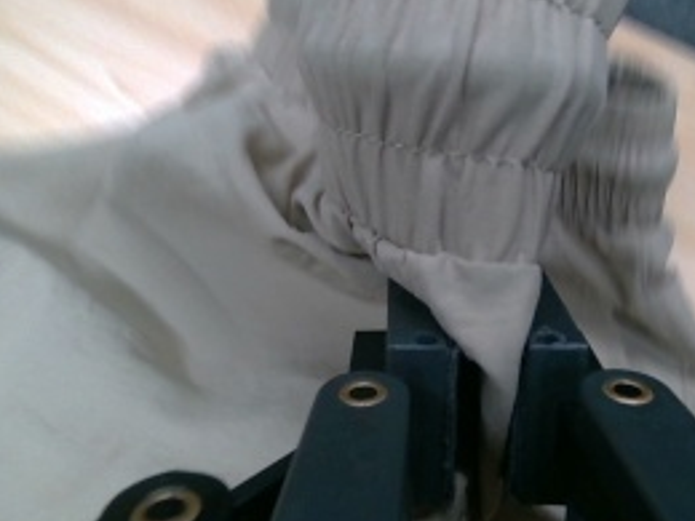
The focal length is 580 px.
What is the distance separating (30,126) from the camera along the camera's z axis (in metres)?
0.26

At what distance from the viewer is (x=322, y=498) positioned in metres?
0.06

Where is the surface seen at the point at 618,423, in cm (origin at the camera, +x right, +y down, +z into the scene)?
(3.1, 1.8, 6.3)

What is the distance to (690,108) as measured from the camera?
0.918ft

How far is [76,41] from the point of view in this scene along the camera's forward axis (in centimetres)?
28.0

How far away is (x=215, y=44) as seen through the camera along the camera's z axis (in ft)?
0.93

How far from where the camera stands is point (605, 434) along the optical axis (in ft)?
0.20

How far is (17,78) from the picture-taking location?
0.880 ft

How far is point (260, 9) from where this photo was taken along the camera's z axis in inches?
11.59

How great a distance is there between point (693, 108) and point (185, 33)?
25.6 cm

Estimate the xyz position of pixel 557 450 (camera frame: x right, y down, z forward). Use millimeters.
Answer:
(28, 26, 76)

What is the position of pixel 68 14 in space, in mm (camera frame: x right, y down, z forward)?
(-130, -116, 287)

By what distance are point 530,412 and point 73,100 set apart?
0.25 metres

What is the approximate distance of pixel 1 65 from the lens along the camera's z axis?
0.890 ft
